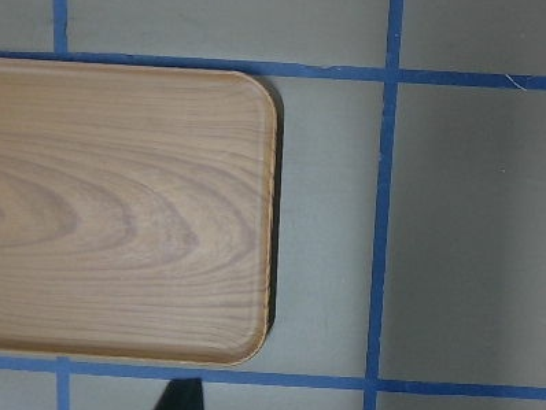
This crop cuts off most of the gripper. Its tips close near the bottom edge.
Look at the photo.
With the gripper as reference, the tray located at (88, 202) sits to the left.
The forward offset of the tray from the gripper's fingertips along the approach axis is 33 cm.
